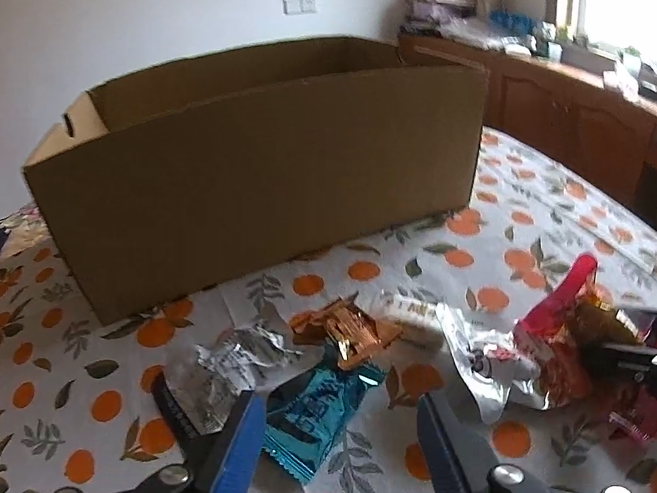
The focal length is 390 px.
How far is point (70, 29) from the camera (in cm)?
107.0
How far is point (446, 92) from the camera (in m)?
0.22
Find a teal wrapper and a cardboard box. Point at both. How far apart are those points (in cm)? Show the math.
Teal wrapper: at (309, 411), depth ≈ 16.9 cm
Cardboard box: at (181, 176), depth ≈ 18.5 cm
Gap across the image ≈ 13.6 cm
Depth gap = 18.5 - 16.9 = 1.6 cm
Total distance = sqrt(gap across the image^2 + depth gap^2) = sqrt(13.6^2 + 1.6^2) = 13.7 cm
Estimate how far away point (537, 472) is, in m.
0.15
